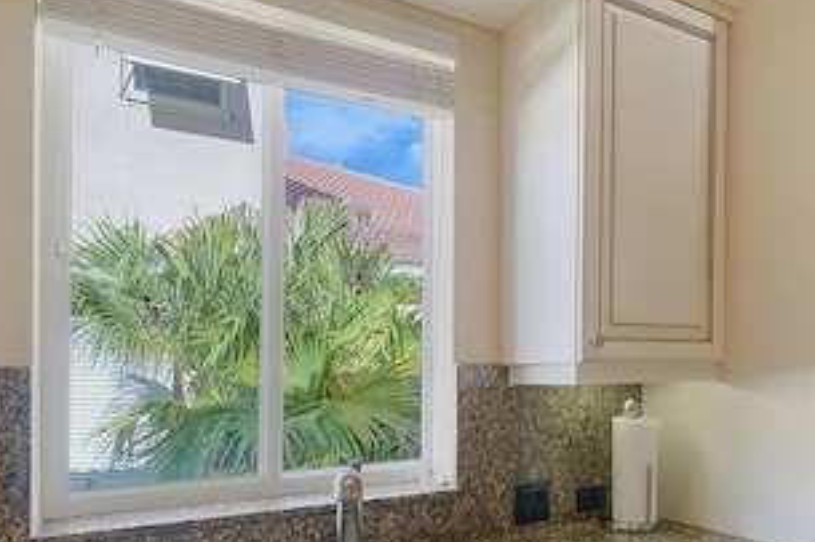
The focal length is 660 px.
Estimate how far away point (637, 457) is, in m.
1.786
